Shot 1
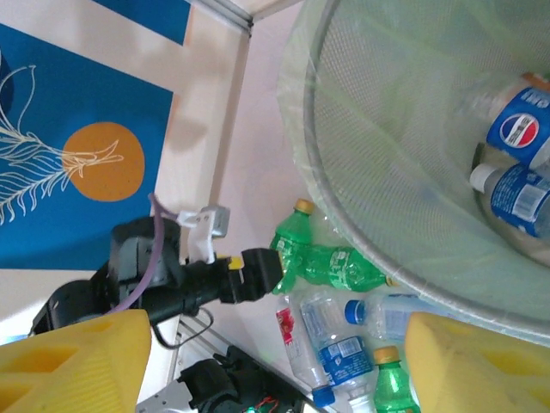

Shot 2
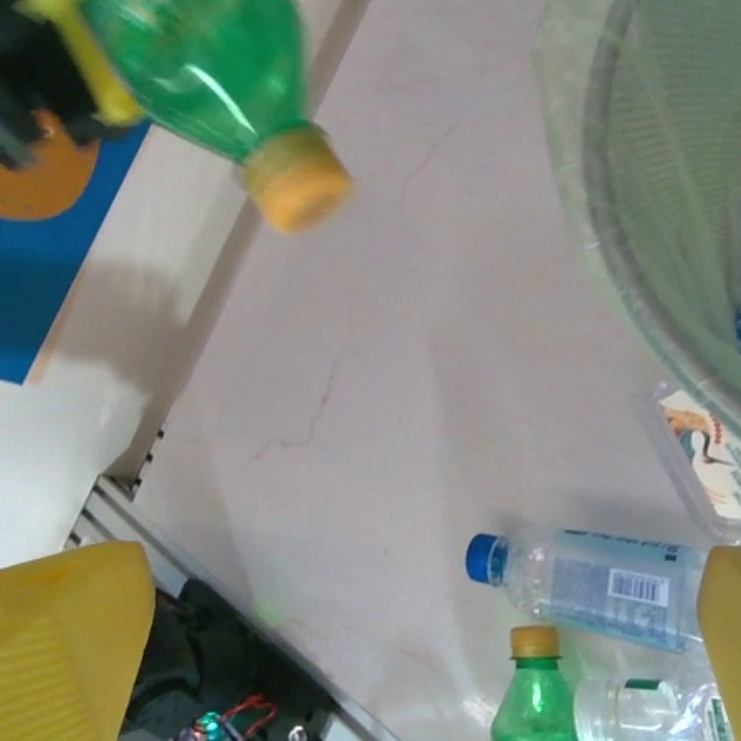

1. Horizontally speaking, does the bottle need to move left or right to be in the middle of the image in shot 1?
left
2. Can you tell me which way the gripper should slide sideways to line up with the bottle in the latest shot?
left
